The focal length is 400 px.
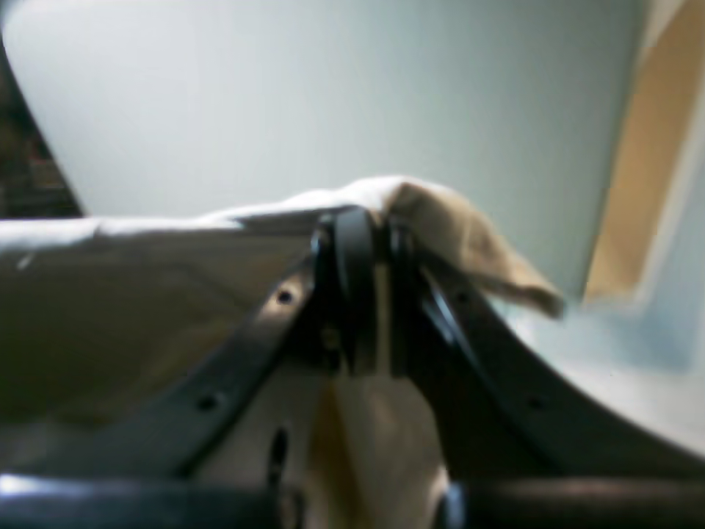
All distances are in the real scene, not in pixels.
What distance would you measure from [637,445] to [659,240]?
0.519 meters

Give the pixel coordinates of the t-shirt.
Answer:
(419, 213)

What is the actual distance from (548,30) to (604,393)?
37.5 cm

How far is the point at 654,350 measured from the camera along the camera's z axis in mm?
444

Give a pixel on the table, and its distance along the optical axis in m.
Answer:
(346, 95), 0.461 m

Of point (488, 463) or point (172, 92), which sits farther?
point (172, 92)

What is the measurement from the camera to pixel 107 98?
543 mm

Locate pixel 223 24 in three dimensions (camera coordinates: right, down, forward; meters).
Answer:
(-0.142, -0.267, 0.456)

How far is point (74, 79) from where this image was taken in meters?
0.541

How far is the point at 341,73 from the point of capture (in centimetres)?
44.9

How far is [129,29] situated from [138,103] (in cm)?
8.6

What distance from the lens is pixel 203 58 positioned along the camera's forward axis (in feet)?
1.581

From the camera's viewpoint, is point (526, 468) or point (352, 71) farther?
point (352, 71)

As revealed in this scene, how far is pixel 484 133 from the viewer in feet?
1.456

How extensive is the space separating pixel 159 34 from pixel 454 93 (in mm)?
348

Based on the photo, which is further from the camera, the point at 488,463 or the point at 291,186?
the point at 291,186

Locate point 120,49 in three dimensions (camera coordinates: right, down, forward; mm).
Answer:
(-281, -261, 503)

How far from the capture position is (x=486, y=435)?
62mm

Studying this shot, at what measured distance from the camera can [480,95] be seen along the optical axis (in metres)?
0.424
